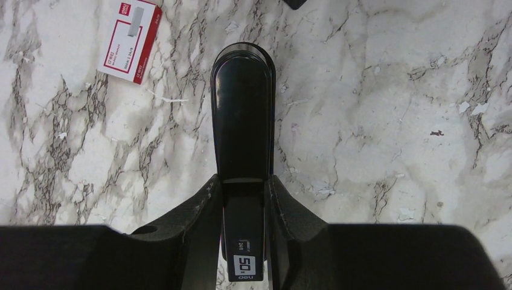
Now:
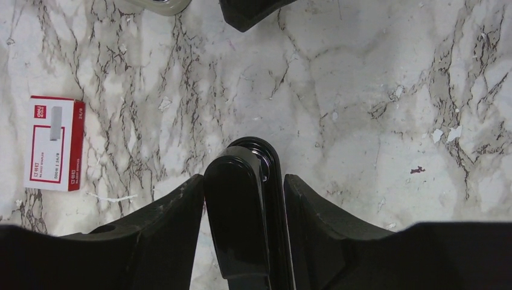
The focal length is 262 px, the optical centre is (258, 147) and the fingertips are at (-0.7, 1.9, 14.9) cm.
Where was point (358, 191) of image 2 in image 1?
[379, 139]
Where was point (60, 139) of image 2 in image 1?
[136, 36]
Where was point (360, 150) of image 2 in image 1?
[391, 105]
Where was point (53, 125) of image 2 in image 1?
[133, 23]
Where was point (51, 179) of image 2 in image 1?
[121, 68]
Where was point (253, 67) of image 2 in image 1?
[317, 11]
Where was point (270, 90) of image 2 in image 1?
[327, 35]
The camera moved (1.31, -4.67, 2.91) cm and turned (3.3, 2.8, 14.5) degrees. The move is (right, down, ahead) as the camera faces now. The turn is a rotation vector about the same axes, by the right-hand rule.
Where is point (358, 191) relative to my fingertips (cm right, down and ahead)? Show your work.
Same point in image 1: (379, 139)
Lens distortion: small
With the camera's turn undone = (379, 139) rotated by (-3.3, -2.8, -14.5) degrees = (360, 126)
Parallax in y = 126 - 191 = -65 px
Pixels from centre = 126 - 147 = -21 px
Depth = (focal length * move down - pixels from centre * move ahead) / parallax = (262 * (-4.67) - (-21) * 2.91) / (-65) = (-1223.54 - (-61.11)) / (-65) = -1162.43 / (-65) = 17.9 cm
Right of the camera = (x - centre x) * depth / focal length = (358 - 258) * 17.9 / 262 = 6.8 cm
Down from the camera = (y - centre y) * depth / focal length = (191 - 147) * 17.9 / 262 = 3.0 cm
Offset = (right, down, depth) - fingertips = (6.8, 3.0, 17.9) - (-0.7, 1.9, 14.9) = (7.5, 1.1, 3.0) cm
Between the fingers? no
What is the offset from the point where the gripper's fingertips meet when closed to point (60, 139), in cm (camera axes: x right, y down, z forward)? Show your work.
Same point in image 1: (136, 36)
Lens distortion: small
With the camera's turn undone = (136, 36) rotated by (-3.3, -2.8, -14.5) degrees = (100, 86)
Parallax in y = 86 - 139 = -53 px
Pixels from centre = 86 - 147 = -61 px
Depth = (focal length * move down - pixels from centre * move ahead) / parallax = (262 * (-4.67) - (-61) * 2.91) / (-53) = (-1223.54 - (-177.51)) / (-53) = -1046.03 / (-53) = 19.7 cm
Right of the camera ~ -15.1 cm
Down from the camera ~ -0.6 cm
Offset = (right, down, depth) - fingertips = (-15.1, -0.6, 19.7) - (-0.7, 1.9, 14.9) = (-14.4, -2.5, 4.8) cm
Between the fingers? no
